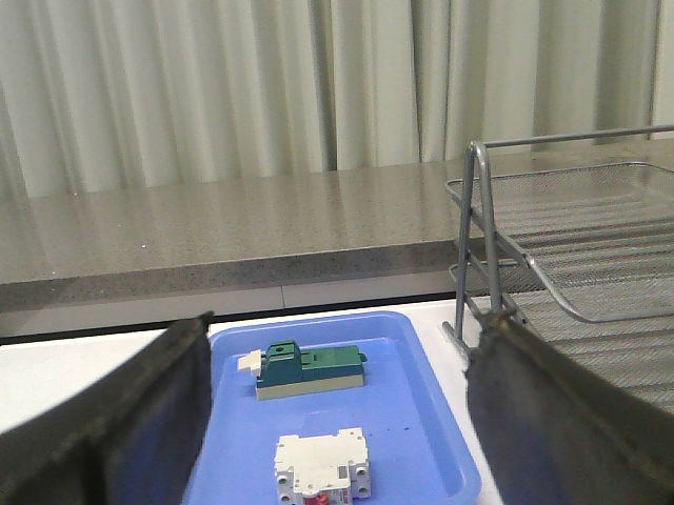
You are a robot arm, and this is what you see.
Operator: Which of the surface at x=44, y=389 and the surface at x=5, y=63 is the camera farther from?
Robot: surface at x=5, y=63
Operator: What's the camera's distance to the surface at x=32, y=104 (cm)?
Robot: 121.3
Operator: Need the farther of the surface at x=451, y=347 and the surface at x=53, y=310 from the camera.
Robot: surface at x=53, y=310
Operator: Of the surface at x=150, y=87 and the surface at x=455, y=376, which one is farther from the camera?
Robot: surface at x=150, y=87
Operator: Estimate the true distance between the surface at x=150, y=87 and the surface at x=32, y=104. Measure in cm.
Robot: 28.4
